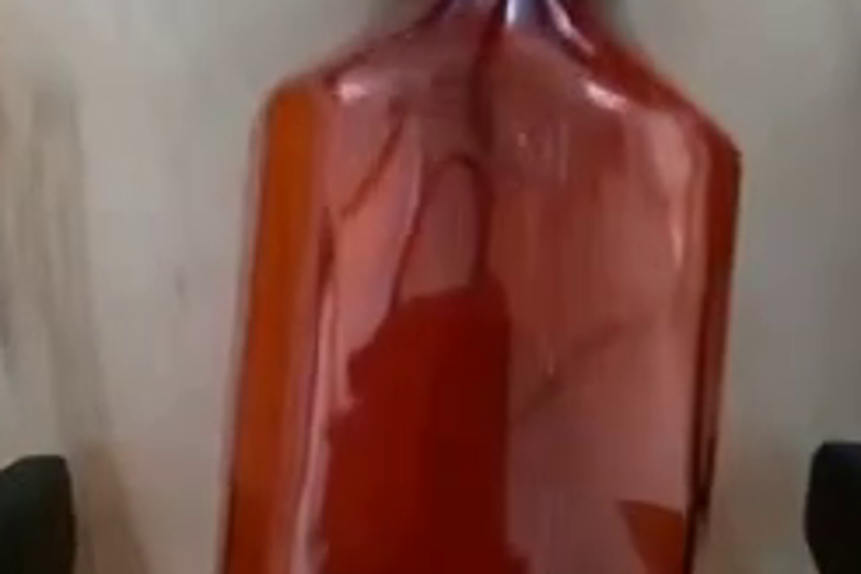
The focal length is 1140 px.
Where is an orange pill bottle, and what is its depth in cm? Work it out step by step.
Pixel: (495, 166)
Opposite edges: (252, 259), (726, 301)
Apparent span = √((726 - 252)² + (301 - 259)²) = 476 px
Real span ≈ 3.6 cm
Distance = focal length × real span / apparent span = 1140 × 3.6 / 476 = 8.6 cm
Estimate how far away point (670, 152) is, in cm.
8.3
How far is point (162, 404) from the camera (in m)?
0.107
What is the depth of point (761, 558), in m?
0.103
